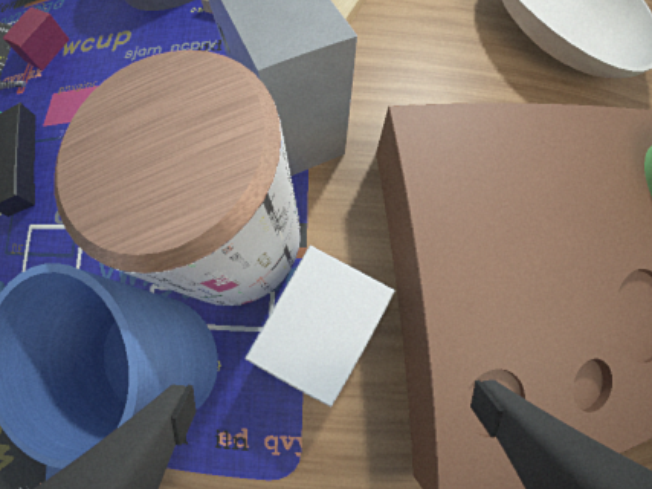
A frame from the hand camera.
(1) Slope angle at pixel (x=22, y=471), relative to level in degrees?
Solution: 37°
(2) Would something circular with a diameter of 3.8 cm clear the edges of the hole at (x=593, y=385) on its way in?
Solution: Nope
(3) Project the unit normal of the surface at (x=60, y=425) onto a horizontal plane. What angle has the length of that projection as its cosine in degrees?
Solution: 0°
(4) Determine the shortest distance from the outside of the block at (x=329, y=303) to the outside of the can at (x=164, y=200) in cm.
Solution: 0.7 cm
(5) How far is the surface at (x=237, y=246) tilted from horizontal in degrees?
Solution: 90°
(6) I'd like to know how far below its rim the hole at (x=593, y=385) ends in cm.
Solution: 0.8 cm
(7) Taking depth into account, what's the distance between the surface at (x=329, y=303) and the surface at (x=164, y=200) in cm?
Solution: 8.6 cm
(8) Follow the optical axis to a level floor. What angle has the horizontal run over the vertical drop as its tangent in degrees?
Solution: 13°
